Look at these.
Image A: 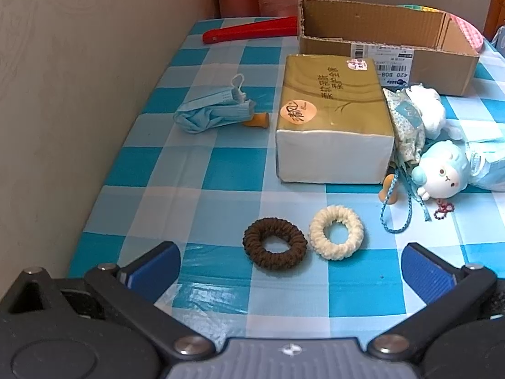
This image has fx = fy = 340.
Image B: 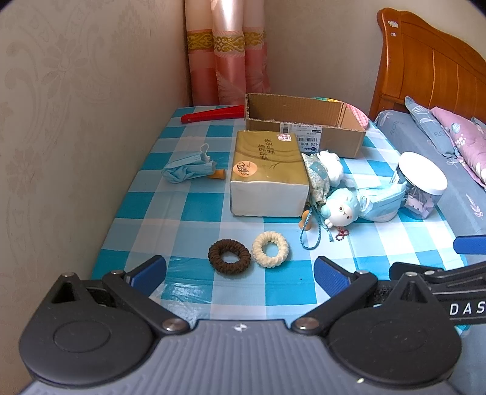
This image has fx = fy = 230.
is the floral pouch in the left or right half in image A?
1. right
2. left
1.
